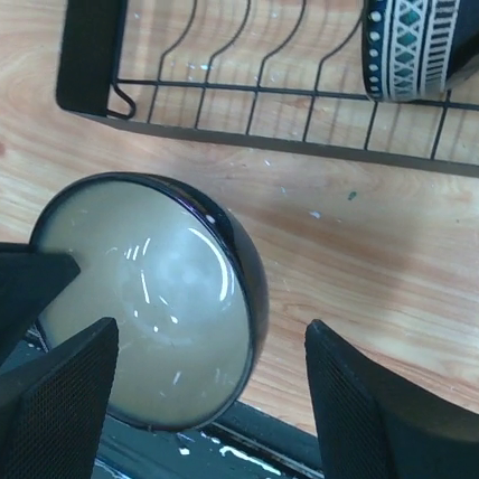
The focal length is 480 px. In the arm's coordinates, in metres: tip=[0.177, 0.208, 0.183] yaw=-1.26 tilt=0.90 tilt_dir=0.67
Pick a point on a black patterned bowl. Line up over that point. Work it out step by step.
Black patterned bowl: pixel (433, 39)
Spot straight below the gripper: (261, 310)
Gap right in the picture ~ 0.061 m
Gap up in the picture ~ 0.105 m
Picture right, in the arm's axes = (cos(yaw), sin(yaw)) = (cos(-1.26), sin(-1.26)) = (0.306, -0.952)
Picture up, in the arm's axes = (-sin(yaw), cos(yaw)) = (0.952, 0.306)
Move = gap right * picture right + gap up * picture up = 0.061 * (0.306, -0.952) + 0.105 * (0.952, 0.306) = (0.119, -0.026) m
Goal = tip + move = (0.177, 0.208) + (0.119, -0.026) = (0.296, 0.182) m
Length of the move = sqrt(0.119**2 + (-0.026)**2) = 0.122 m
Lined up before the move (within 0.02 m)? 0.122 >= 0.02, so no
